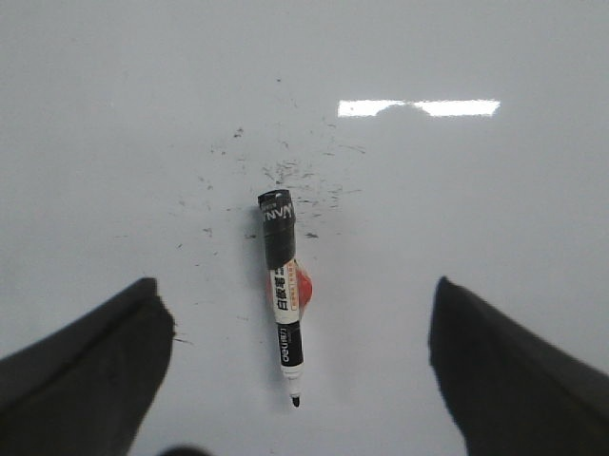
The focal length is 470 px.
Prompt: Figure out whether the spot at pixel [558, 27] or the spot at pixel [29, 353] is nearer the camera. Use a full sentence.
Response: Comparing the spot at pixel [29, 353] with the spot at pixel [558, 27], the nearer to the camera is the spot at pixel [29, 353].

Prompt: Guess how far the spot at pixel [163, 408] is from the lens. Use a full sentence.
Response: Along the camera's viewing axis, the spot at pixel [163, 408] is 334 mm out.

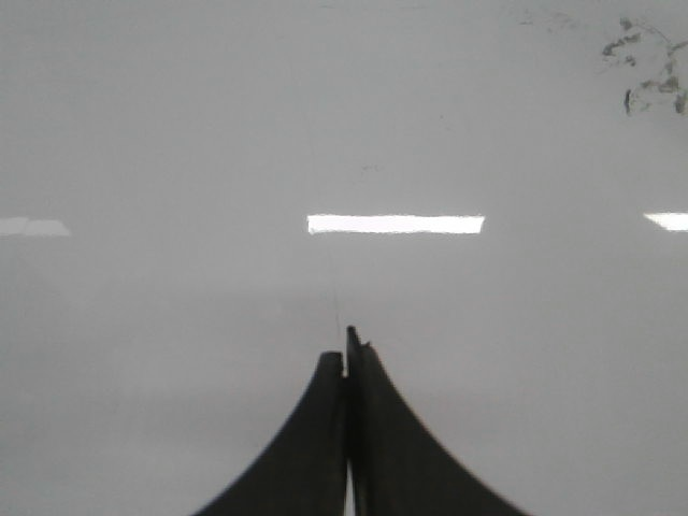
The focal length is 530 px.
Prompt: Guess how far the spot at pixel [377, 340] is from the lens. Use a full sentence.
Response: Along the camera's viewing axis, the spot at pixel [377, 340] is 304 mm out.

